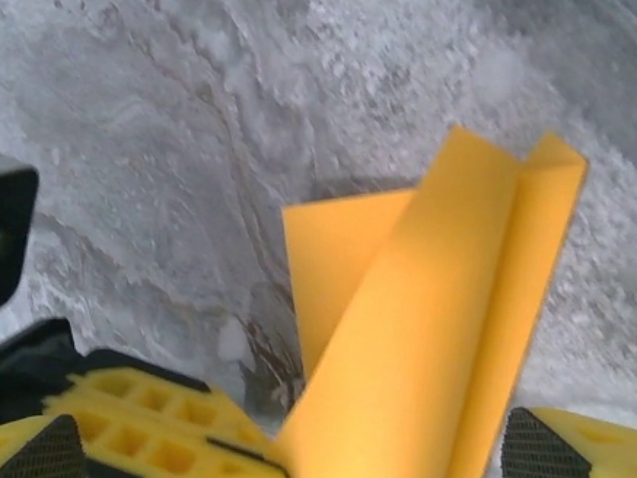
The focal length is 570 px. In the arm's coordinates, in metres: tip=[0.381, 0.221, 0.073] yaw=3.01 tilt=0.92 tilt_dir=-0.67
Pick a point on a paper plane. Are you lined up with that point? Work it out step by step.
Paper plane: pixel (430, 341)
Where the gripper would land, going straight down: (438, 384)
Offset right in the picture ≈ 0.000 m
Offset up in the picture ≈ 0.009 m
Picture right, in the arm's axes = (cos(yaw), sin(yaw)) = (cos(3.01), sin(3.01)) = (-0.991, 0.131)
Picture up, in the arm's axes = (-sin(yaw), cos(yaw)) = (-0.131, -0.991)
Move = offset right * picture right + offset up * picture up = 0.000 * (-0.991, 0.131) + 0.009 * (-0.131, -0.991) = (-0.001, -0.009) m
New position = tip + move = (0.381, 0.221) + (-0.001, -0.009) = (0.380, 0.212) m
Distance to move = sqrt((-0.001)^2 + (-0.009)^2) = 0.009 m
Lined up (within 0.02 m)? 0.009 < 0.02, so yes
